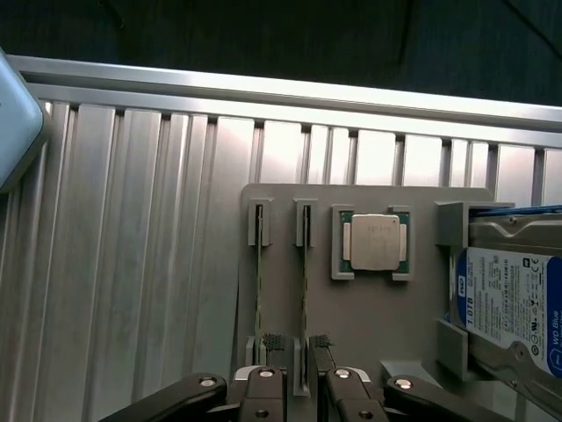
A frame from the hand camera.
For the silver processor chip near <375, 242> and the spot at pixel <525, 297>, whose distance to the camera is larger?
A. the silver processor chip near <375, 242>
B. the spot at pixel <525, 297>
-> A
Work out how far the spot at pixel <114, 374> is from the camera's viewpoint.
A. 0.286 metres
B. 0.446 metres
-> A
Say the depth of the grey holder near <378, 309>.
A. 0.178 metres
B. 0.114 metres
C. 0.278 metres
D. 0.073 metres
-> C
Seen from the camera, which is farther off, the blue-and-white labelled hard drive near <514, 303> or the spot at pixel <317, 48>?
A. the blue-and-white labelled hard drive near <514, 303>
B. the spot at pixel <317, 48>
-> B
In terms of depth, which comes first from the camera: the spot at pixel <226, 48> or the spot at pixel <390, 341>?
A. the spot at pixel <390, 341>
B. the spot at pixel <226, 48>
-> A
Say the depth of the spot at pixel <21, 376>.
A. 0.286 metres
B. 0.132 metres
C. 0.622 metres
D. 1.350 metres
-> A
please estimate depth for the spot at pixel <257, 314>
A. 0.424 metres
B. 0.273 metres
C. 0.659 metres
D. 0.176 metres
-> B
